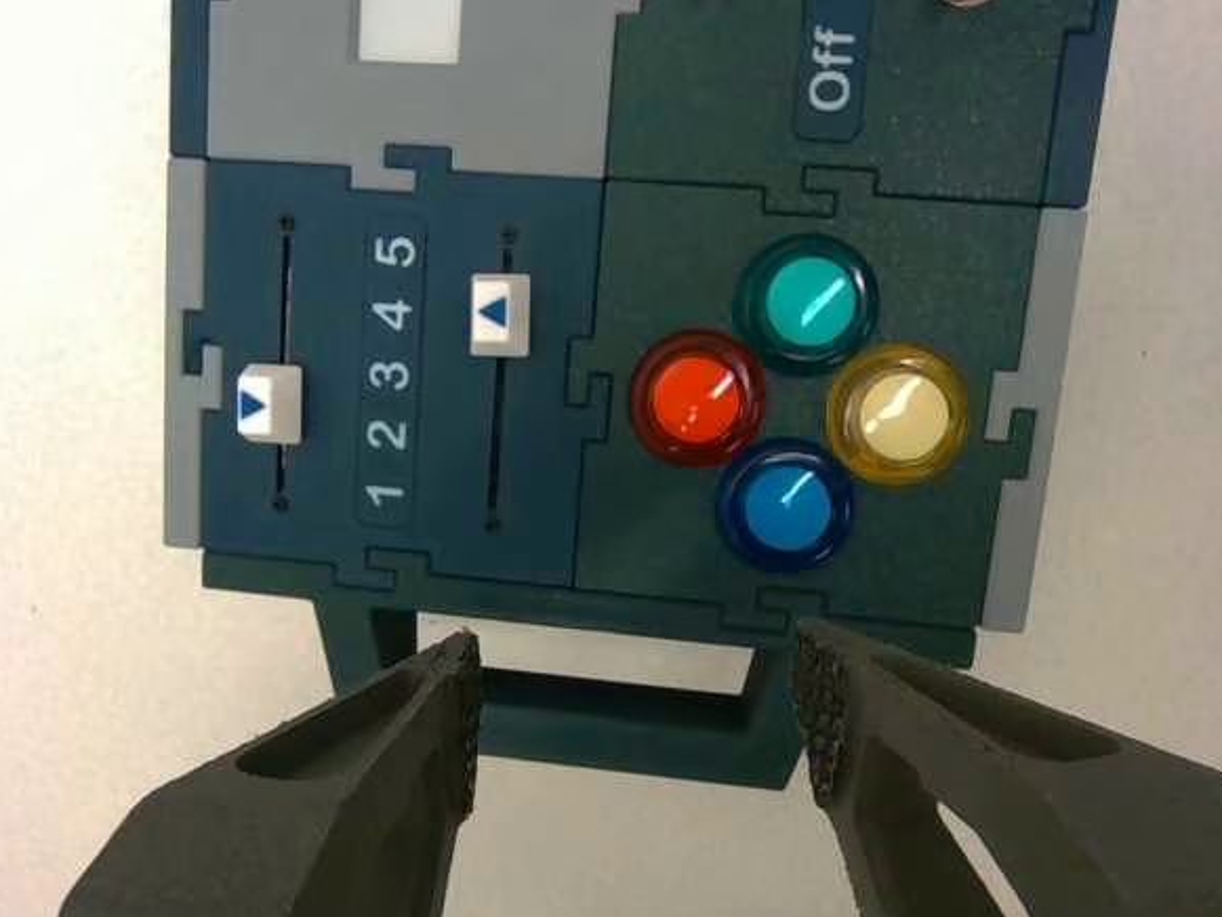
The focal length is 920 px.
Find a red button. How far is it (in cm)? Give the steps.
Pixel: (695, 396)
Opposite edges: (697, 331), (697, 467)
Apparent size = 467 − 331 = 136 px
Physical size ≈ 3.2 cm
Distance = focal length × physical size / apparent size = 920 × 3.2 / 136 = 21.6 cm
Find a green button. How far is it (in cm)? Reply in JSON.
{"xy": [808, 301], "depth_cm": 20.2}
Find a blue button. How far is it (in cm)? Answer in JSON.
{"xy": [785, 505], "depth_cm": 20.9}
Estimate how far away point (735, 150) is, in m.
0.208
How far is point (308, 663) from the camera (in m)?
0.332
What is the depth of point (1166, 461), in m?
0.287
